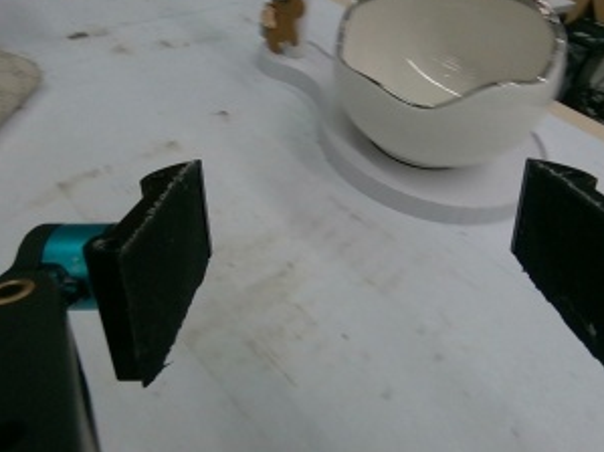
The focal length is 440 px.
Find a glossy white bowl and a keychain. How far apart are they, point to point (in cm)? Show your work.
Glossy white bowl: at (451, 45), depth ≈ 30.9 cm
Keychain: at (283, 9), depth ≈ 34.2 cm
Offset across the image ≈ 12.8 cm
Depth offset = 34.2 − 30.9 = 3.3 cm
Straight-line distance = √(offset across the image² + depth offset²) = √(12.8² + 3.3²) = 13.2 cm
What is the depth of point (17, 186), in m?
0.243
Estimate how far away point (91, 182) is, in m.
0.253
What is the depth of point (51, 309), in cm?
6.3
